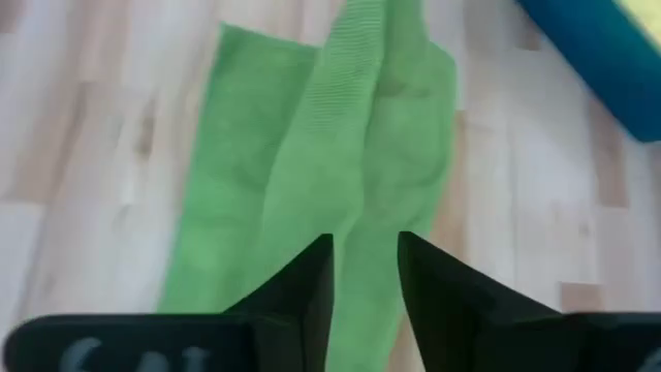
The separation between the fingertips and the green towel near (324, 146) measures 0.162 meters.
